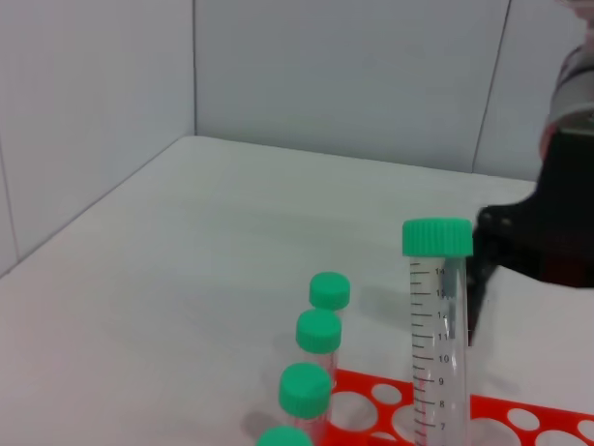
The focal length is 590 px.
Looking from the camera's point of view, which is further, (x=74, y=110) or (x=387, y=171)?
(x=387, y=171)

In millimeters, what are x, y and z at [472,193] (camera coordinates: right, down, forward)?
(211, -36, 714)

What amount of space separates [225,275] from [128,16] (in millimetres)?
290

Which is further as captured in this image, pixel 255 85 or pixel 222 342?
pixel 255 85

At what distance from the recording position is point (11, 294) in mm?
463

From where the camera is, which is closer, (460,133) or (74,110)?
(74,110)

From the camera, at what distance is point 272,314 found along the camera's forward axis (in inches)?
18.39

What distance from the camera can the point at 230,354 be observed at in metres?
0.422

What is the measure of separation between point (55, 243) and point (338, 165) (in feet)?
1.191

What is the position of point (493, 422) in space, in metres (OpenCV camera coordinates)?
(0.106, 0.108, 0.321)

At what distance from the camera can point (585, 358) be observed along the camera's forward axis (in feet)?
1.480

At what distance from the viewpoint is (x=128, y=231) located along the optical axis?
1.845 feet

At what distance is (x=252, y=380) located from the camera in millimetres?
400

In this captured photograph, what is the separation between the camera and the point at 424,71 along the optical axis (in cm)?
73.9

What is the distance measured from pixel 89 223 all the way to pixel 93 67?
147 millimetres

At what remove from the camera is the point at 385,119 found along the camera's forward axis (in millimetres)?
775

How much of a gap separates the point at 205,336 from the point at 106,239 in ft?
0.555
